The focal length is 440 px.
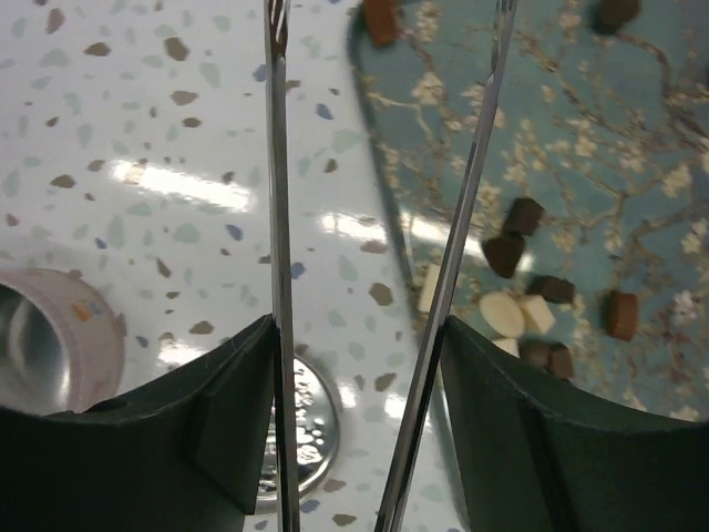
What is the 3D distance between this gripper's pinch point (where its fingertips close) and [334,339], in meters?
0.20

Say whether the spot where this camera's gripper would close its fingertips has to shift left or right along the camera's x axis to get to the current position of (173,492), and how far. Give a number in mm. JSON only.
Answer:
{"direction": "left", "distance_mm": 28}

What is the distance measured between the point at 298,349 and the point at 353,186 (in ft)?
0.45

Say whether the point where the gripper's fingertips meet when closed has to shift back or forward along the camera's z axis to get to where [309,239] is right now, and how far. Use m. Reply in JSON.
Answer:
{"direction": "forward", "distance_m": 0.196}

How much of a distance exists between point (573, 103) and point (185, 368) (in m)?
0.35

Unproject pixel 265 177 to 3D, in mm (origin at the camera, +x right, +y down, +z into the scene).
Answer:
(-77, -75, 343)

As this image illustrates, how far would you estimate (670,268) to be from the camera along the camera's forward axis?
340mm

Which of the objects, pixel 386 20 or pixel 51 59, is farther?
pixel 51 59

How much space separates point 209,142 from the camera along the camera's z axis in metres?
0.34

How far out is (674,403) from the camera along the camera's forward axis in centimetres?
34.6

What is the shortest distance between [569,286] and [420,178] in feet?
0.45

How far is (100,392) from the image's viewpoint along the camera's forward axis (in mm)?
324

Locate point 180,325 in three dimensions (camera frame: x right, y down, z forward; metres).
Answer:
(-0.147, 0.042, 0.348)

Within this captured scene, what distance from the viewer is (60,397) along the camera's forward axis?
0.35 m

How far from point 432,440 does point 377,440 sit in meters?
0.04

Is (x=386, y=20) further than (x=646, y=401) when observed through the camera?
No

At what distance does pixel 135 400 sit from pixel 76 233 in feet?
1.09

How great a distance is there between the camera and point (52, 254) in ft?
1.13

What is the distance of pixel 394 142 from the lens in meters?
0.34

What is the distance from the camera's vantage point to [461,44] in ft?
1.10

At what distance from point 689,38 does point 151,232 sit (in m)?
0.45

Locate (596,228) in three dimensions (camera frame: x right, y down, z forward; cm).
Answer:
(18.2, -3.4, 33.8)

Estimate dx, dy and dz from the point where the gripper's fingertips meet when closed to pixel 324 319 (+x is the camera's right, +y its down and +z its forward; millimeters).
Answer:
(-30, 20, 199)

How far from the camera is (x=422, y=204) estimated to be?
0.34 m

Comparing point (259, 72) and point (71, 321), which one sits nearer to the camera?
point (71, 321)
